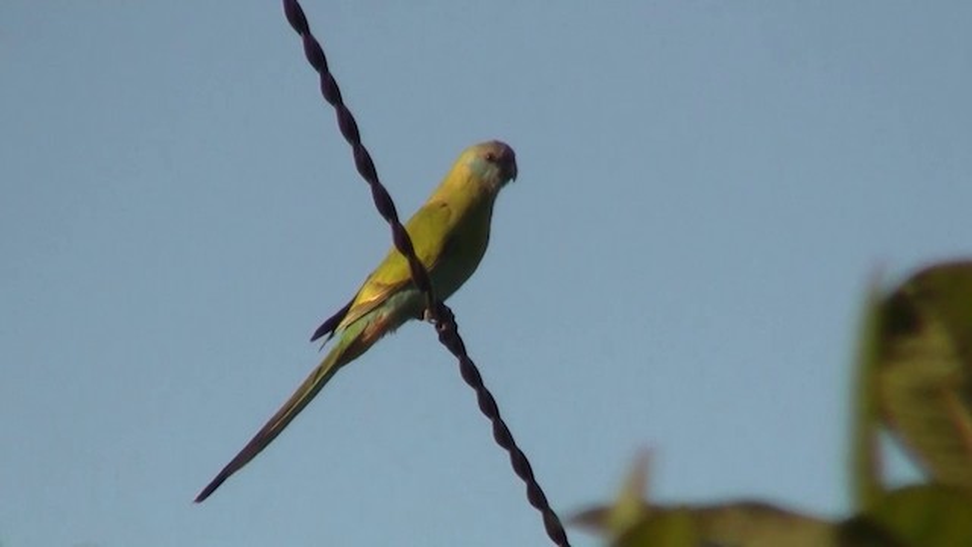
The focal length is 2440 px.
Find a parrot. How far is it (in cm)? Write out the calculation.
Location: (392, 280)
Edges: (198, 502), (514, 152)
Apparent span = √((514 - 198)² + (502 - 152)²) = 472 px
Real span ≈ 25.0 cm
Distance from the camera = focal length · real span / apparent span = 2440 · 25.0 / 472 = 129.2 cm
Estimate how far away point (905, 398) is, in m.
0.525
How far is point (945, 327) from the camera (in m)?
0.526
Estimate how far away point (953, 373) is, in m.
0.527
